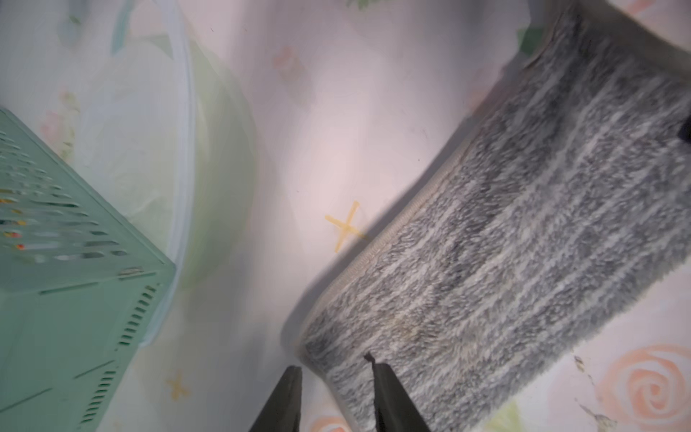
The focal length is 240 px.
Is the grey cloth @ [538, 236] positioned to the left or right of the gripper in this frame? right
Side offset from my fingertips to the yellow cross @ [346, 228]? I need it in cm. Number only. Positive means right. 0.4
Along the gripper's forward direction, how far do the fingertips have left to the grey cloth @ [538, 236]? I need it in cm. Number only. 4.7
Please report the up or down distance, in the wrist camera image, between the gripper's pointing line and the grey cloth @ [538, 236]. I need it in cm. Number only. Positive means up. 2.7
How far from the camera would you say the yellow cross @ [346, 228] is? I need it in cm. Number only. 15.5
